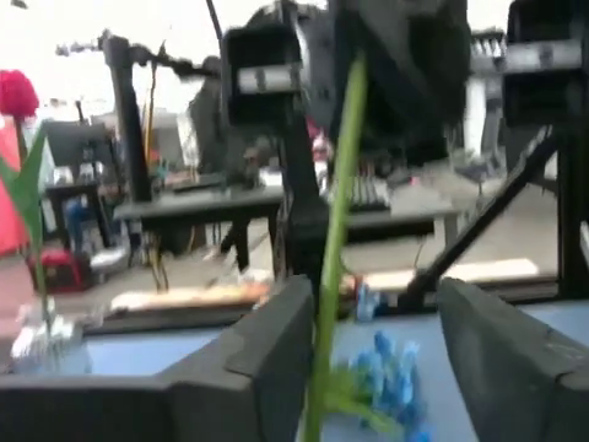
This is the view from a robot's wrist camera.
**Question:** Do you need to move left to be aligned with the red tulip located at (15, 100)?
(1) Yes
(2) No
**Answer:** (1) Yes

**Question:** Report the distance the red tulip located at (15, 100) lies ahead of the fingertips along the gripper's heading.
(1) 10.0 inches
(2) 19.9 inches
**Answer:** (1) 10.0 inches

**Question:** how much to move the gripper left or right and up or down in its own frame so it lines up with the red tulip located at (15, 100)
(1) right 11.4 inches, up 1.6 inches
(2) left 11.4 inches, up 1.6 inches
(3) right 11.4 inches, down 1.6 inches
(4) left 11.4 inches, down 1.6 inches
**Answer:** (2) left 11.4 inches, up 1.6 inches

